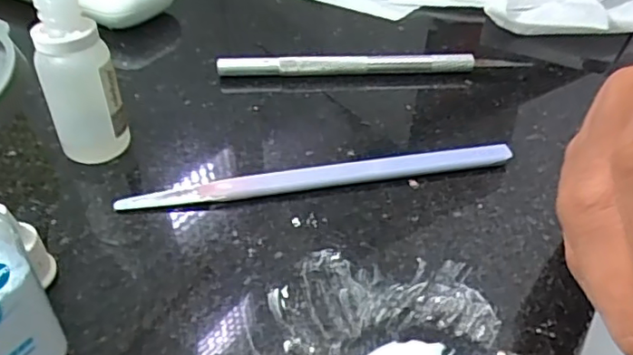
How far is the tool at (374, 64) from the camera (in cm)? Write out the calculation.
Edge pixels: (215, 66), (529, 62)
Physical size parallel to the image plane ≈ 14.3 cm
Size in the image = √((529 - 215)² + (66 - 62)²) = 314 px
Focal length ≈ 600 px
Distance = focal length · physical size / size in the image = 600 · 14.3 / 314 = 27.3 cm
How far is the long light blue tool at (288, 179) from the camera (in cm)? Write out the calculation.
Edge pixels: (113, 205), (512, 151)
Physical size parallel to the image plane ≈ 14.3 cm
Size in the image = √((512 - 113)² + (205 - 151)²) = 403 px
Distance = focal length · physical size / size in the image = 600 · 14.3 / 403 = 21.3 cm
